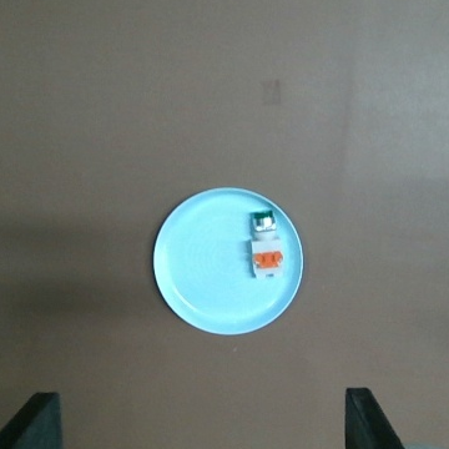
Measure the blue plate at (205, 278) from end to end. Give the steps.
True size ≈ 18.4 cm
Edge pixels: (154, 261), (302, 261)
Size in the image = 302 − 154 = 148 px
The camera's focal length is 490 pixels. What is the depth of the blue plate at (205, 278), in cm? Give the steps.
Distance from the camera = focal length × true size / size in the image = 490 × 18.4 / 148 = 60.9 cm
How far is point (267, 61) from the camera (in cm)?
58.0
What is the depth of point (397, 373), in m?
0.626
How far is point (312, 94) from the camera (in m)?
0.584
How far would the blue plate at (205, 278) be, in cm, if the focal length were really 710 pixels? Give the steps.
Distance from the camera = focal length × true size / size in the image = 710 × 18.4 / 148 = 88.3 cm
